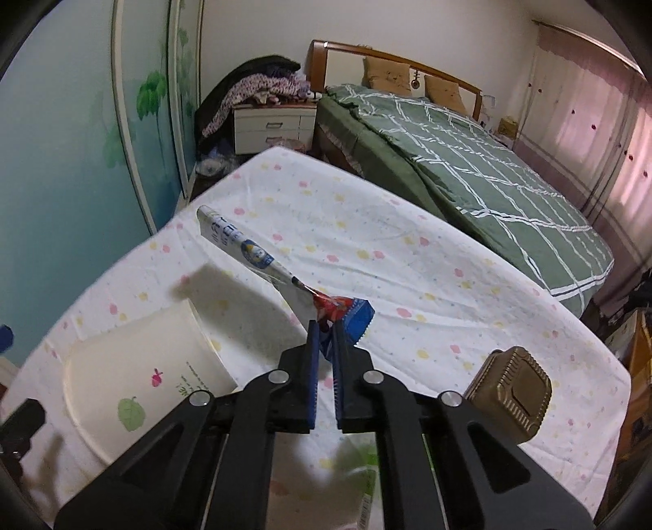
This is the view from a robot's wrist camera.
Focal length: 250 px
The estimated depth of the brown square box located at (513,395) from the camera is 11.1 cm.
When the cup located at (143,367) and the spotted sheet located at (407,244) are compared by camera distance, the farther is the spotted sheet.
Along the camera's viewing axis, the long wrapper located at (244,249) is 13.7 cm out.
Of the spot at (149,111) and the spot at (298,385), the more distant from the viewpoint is the spot at (149,111).
